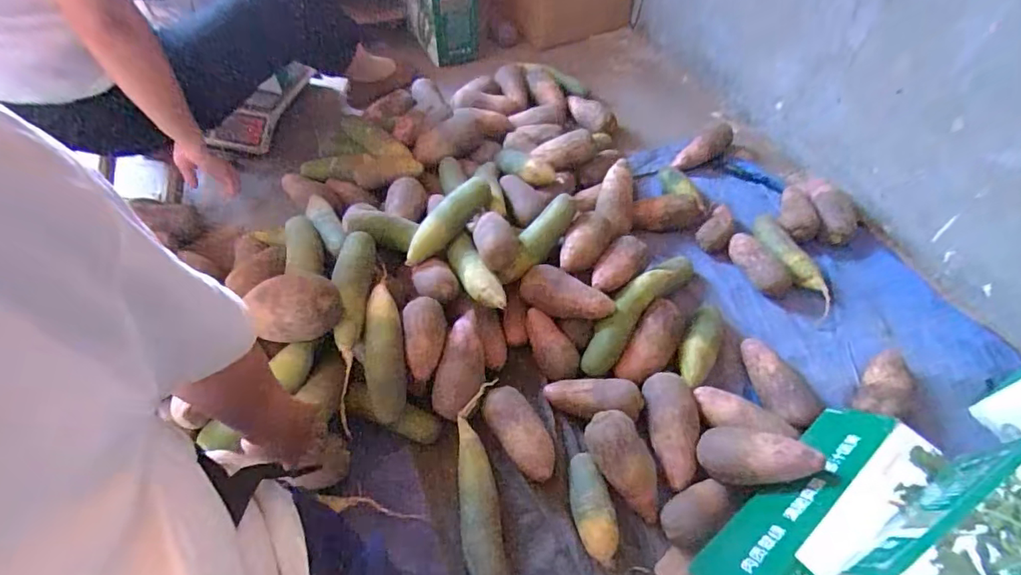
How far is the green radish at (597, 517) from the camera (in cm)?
69.9
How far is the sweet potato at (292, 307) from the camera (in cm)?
70.0
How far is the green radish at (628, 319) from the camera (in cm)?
86.0
